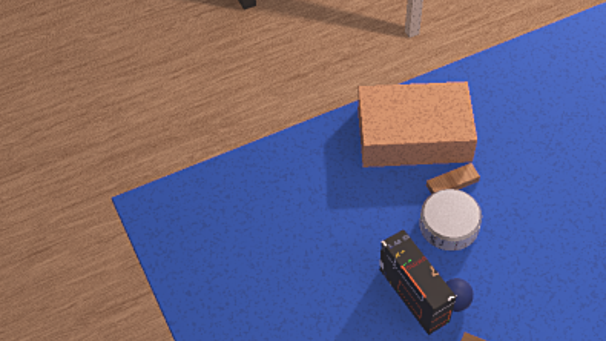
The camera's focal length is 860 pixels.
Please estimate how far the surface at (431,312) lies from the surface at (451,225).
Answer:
15 centimeters
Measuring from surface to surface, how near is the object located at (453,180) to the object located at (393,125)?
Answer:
1 centimeter
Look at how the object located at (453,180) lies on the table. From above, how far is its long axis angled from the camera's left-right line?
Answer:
24 degrees
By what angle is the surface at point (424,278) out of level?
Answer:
1 degree
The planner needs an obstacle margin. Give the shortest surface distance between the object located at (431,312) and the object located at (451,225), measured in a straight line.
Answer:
5 centimeters
